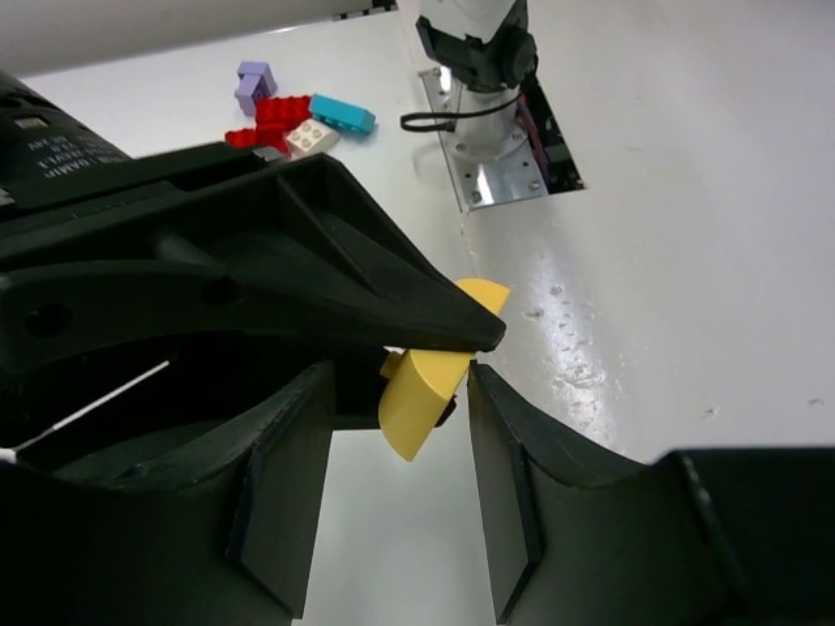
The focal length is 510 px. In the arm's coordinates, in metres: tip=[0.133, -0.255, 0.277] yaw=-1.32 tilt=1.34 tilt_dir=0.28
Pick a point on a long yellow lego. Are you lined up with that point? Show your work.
Long yellow lego: pixel (424, 377)
Where the gripper would land if it went straight down: (399, 377)
Gap right in the picture: about 0.009 m
Gap up in the picture: about -0.004 m
Picture right, in the arm's axes = (cos(yaw), sin(yaw)) = (cos(-1.32), sin(-1.32)) = (0.248, -0.969)
Picture up, in the arm's axes = (-sin(yaw), cos(yaw)) = (0.969, 0.248)
Move = gap right * picture right + gap up * picture up = 0.009 * (0.248, -0.969) + (-0.004) * (0.969, 0.248) = (-0.002, -0.010) m
Goal = tip + move = (0.133, -0.255) + (-0.002, -0.010) = (0.131, -0.265) m
Length of the move = sqrt((-0.002)^2 + (-0.010)^2) = 0.010 m
Lined up (within 0.02 m)? 0.010 < 0.02, so yes
